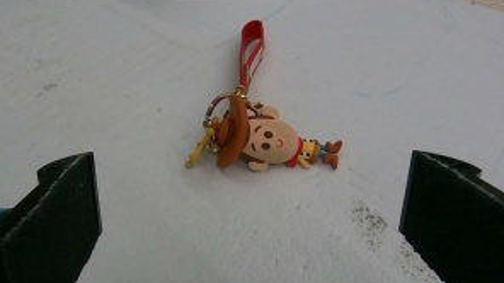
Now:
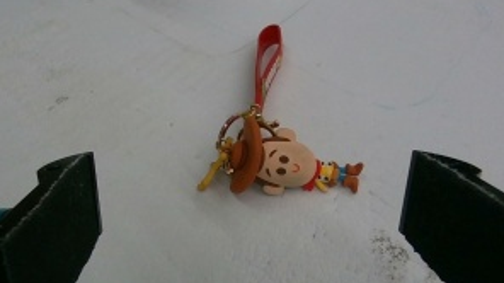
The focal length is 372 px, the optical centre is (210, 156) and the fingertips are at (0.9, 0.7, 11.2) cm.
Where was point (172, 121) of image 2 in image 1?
[160, 107]
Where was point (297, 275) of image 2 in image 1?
[282, 242]
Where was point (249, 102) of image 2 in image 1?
[234, 86]
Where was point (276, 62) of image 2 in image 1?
[259, 53]
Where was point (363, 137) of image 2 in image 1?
[341, 120]
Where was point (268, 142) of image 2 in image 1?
[253, 119]
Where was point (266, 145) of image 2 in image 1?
[251, 122]
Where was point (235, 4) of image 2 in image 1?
[219, 4]
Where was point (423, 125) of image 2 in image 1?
[396, 110]
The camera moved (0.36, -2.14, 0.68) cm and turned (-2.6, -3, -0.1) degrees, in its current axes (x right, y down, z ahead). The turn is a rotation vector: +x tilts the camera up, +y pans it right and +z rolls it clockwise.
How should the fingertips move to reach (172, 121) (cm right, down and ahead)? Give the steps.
Match in image 1: (160, 107)
Lens distortion: small
Without the rotation = (160, 107) rotated by (2.6, 3, 0.1) degrees = (180, 90)
Disparity in y = 90 − 121 = -31 px
Pixels from centre = 90 − 156 = -66 px
Depth = (focal length × move down − pixels from centre × move ahead) / disparity = (372 × (-2.14) − (-66) × 0.68) / (-31) = (-796.08 − (-44.88)) / (-31) = -751.2 / (-31) = 24.2 cm
Right of the camera = (x − centre x) × depth / focal length = (172 − 210) × 24.2 / 372 = -2.5 cm
Down from the camera = (y − centre y) × depth / focal length = (121 − 156) × 24.2 / 372 = -2.3 cm
From the fingertips = (right, down, depth) − fingertips = (-2.5, -2.3, 24.2) − (0.9, 0.7, 11.2) = (-3.4, -3.0, 13.0) cm
If I closed now, would that point be between the fingertips? no
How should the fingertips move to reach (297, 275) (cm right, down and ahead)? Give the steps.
Match in image 1: (282, 242)
Lens distortion: small
Without the rotation = (282, 242) rotated by (2.6, 3, 0.1) degrees = (302, 225)
Disparity in y = 225 − 275 = -50 px
Pixels from centre = 225 − 156 = 69 px
Depth = (focal length × move down − pixels from centre × move ahead) / disparity = (372 × (-2.14) − 69 × 0.68) / (-50) = (-796.08 − 46.92) / (-50) = -843 / (-50) = 16.9 cm
Right of the camera = (x − centre x) × depth / focal length = (297 − 210) × 16.9 / 372 = 4.0 cm
Down from the camera = (y − centre y) × depth / focal length = (275 − 156) × 16.9 / 372 = 5.4 cm
From the fingertips = (right, down, depth) − fingertips = (4.0, 5.4, 16.9) − (0.9, 0.7, 11.2) = (3.1, 4.7, 5.7) cm
If I closed now, would that point be between the fingertips? no
